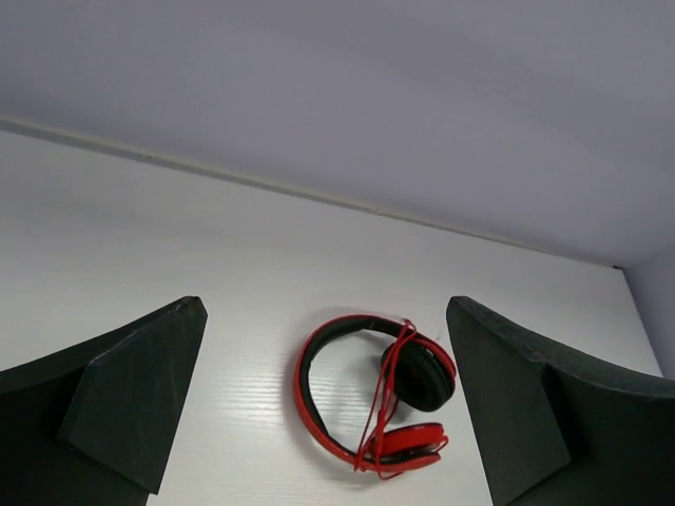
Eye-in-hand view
Estimate the real-world distance between the spot at pixel 543,299 and the spot at pixel 597,312. In centimetres, please.
Answer:
12.2 cm
The spot at pixel 251,95 and the spot at pixel 529,366: distance, in centimetres?
Answer:
46.8 cm
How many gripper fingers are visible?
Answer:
There are two gripper fingers.
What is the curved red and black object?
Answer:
A pair of headphones
Checking: how far is the headphones at pixel 308,392 from the spot at pixel 3,172, in centimetres?
Answer:
43.5 cm
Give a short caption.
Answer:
Red and black headphones on a white surface
Which has the lower depth value, the headphones at pixel 308,392 or the spot at pixel 597,312?
Answer:
the headphones at pixel 308,392
